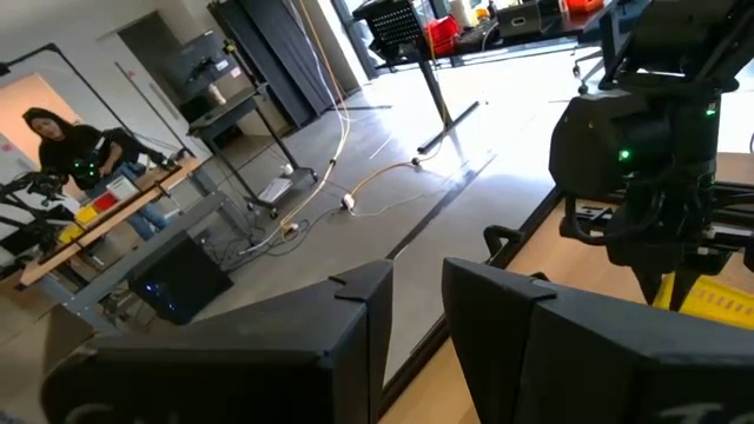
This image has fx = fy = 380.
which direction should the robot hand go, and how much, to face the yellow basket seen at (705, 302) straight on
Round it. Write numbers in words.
right thirteen inches, down seven inches
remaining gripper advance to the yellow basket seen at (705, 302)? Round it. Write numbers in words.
ten inches
